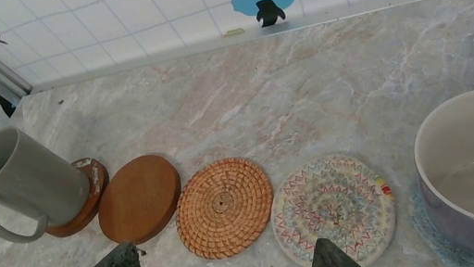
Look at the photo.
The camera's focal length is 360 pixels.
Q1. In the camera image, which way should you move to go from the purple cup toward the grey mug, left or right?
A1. left

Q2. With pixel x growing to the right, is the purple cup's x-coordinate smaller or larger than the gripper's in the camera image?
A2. larger

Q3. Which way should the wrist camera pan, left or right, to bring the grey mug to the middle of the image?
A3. left

